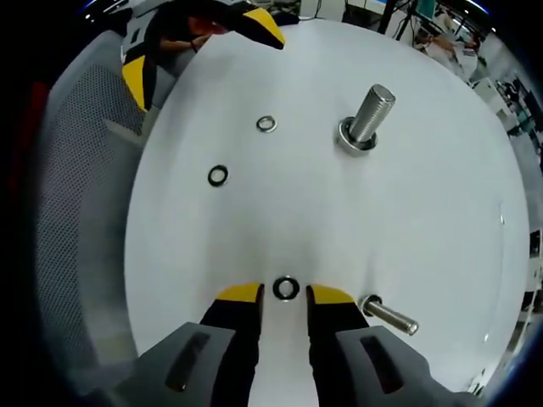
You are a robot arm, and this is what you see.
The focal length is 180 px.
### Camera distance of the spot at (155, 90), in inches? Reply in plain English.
I'd estimate 6 inches.

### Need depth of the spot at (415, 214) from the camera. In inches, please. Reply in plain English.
5 inches from the camera.

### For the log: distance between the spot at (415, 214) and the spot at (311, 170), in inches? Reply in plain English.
It's about 4 inches.

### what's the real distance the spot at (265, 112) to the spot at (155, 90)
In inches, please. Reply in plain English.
They're about 7 inches apart.

